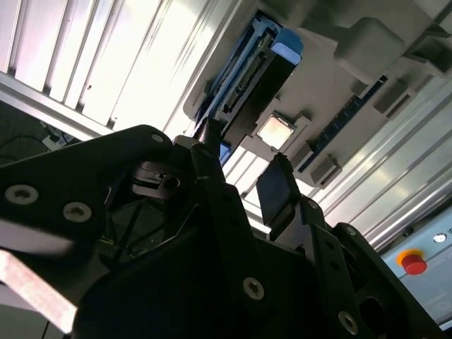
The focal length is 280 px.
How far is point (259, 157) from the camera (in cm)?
35.9
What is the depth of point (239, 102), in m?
0.170
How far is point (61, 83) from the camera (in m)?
0.324
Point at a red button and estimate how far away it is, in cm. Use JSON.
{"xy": [414, 266], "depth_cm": 39.1}
